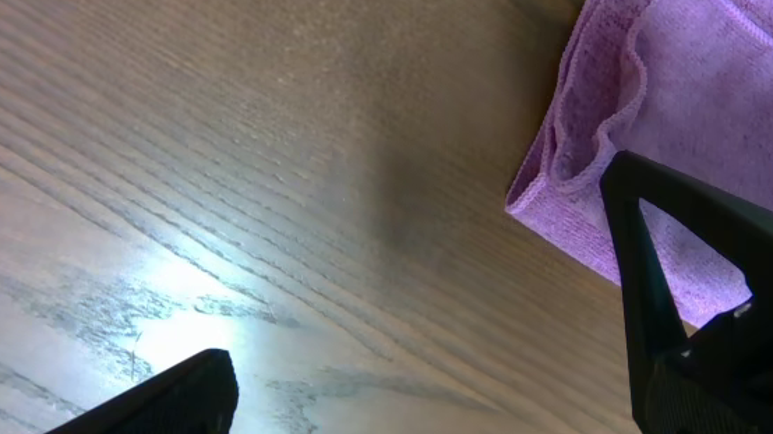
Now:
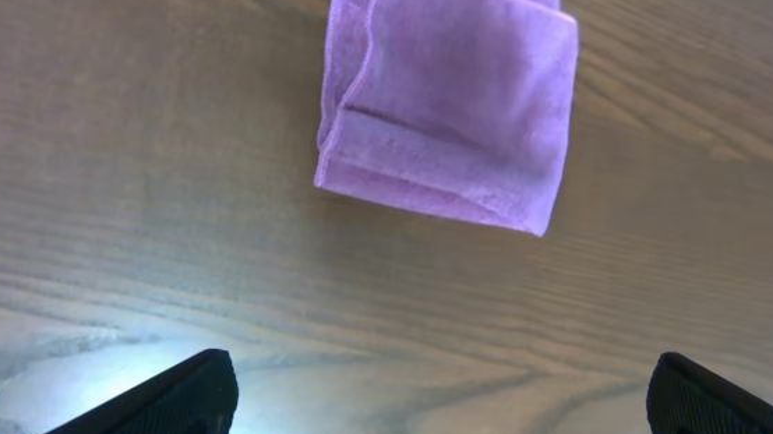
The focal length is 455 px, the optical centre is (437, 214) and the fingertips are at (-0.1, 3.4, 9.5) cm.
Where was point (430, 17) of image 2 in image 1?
[692, 60]
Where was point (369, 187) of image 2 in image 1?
[566, 234]
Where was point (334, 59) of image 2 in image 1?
[574, 81]
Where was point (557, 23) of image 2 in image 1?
out of view
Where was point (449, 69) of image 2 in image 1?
[693, 125]
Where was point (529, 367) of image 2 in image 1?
out of view
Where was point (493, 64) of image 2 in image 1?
[740, 133]
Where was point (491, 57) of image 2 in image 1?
[741, 124]
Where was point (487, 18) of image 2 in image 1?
[754, 77]
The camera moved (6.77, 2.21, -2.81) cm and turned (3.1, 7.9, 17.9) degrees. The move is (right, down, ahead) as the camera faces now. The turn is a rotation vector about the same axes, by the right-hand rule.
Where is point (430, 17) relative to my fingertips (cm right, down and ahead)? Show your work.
In image 1: (692, 60)
Lens distortion: small
With the camera's turn undone = (692, 60) rotated by (-3.1, -7.9, -17.9) degrees = (562, 38)
Parallax in x = 562 - 430 = 132 px
Pixels from centre = 562 - 437 = 125 px
Depth = (focal length × move right - pixels from centre × move ahead) / parallax = (455 × 6.77 - 125 × (-2.81)) / 132 = (3080.35 - (-351.25)) / 132 = 3431.6 / 132 = 26.0 cm
Right of the camera = (x - centre x) × depth / focal length = (430 - 437) × 26.0 / 455 = -0.4 cm
Down from the camera = (y - centre y) × depth / focal length = (17 - 214) × 26.0 / 455 = -11.3 cm
From the fingertips = (right, down, depth) - fingertips = (-0.4, -11.3, 26.0) - (-0.1, 3.4, 9.5) = (-0.3, -14.7, 16.5) cm
Between the fingers? no
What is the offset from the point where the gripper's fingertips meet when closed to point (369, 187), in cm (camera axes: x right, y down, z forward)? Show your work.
In image 1: (566, 234)
Lens distortion: small
With the camera's turn undone = (566, 234) rotated by (-3.1, -7.9, -17.9) degrees = (505, 227)
Parallax in x = 505 - 369 = 136 px
Pixels from centre = 505 - 437 = 68 px
Depth = (focal length × move right - pixels from centre × move ahead) / parallax = (455 × 6.77 - 68 × (-2.81)) / 136 = (3080.35 - (-191.08)) / 136 = 3271.43 / 136 = 24.1 cm
Right of the camera = (x - centre x) × depth / focal length = (369 - 437) × 24.1 / 455 = -3.6 cm
Down from the camera = (y - centre y) × depth / focal length = (187 - 214) × 24.1 / 455 = -1.4 cm
From the fingertips = (right, down, depth) - fingertips = (-3.6, -1.4, 24.1) - (-0.1, 3.4, 9.5) = (-3.5, -4.8, 14.6) cm
Between the fingers? no
